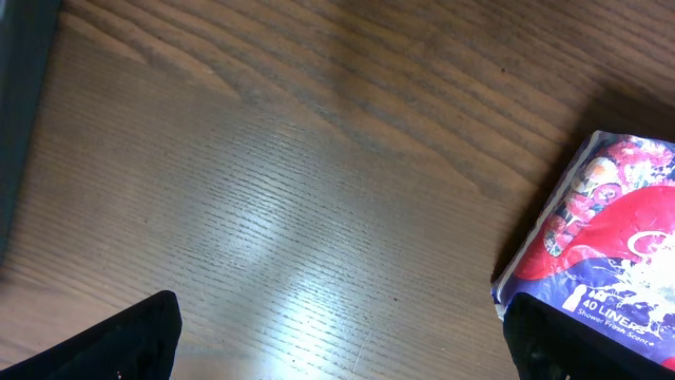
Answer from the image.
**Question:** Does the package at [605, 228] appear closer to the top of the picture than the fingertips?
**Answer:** yes

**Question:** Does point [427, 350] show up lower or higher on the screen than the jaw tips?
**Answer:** lower

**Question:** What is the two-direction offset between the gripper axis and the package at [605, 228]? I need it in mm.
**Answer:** 136 millimetres right; 21 millimetres down

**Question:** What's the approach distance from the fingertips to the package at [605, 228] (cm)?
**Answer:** 7.6 centimetres

